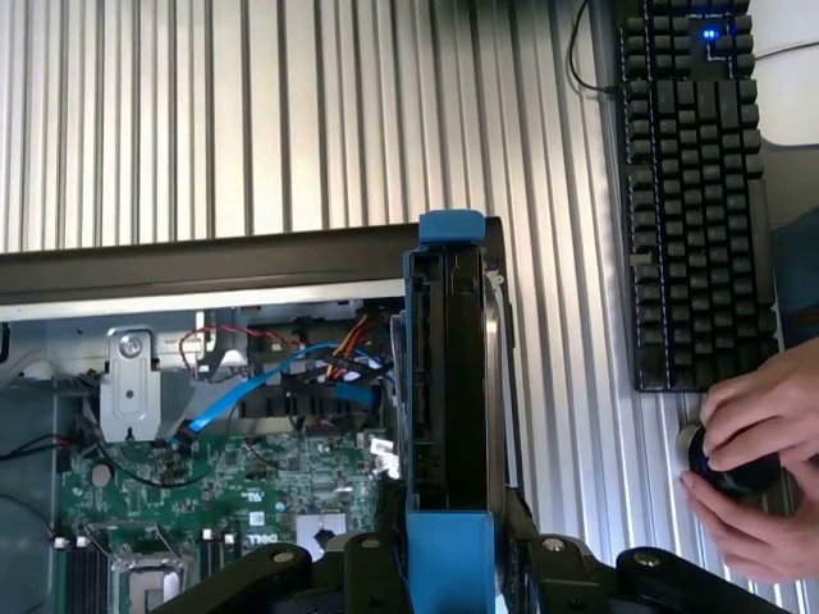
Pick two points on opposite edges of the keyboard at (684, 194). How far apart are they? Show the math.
Actual size ~ 12.1 cm
Endpoints: (625, 198), (763, 189)
Size in pixels = sqrt((763 - 625)**2 + (198 - 189)**2) = 138 px
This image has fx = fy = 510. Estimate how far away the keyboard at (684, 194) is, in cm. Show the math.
Depth = focal length * actual size / size in pixels = 510 * 12.1 / 138 = 44.7 cm
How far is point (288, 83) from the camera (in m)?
0.523
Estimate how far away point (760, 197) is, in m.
0.449
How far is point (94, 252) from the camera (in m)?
0.336
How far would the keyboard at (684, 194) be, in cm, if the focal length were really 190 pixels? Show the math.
Depth = focal length * actual size / size in pixels = 190 * 12.1 / 138 = 16.7 cm
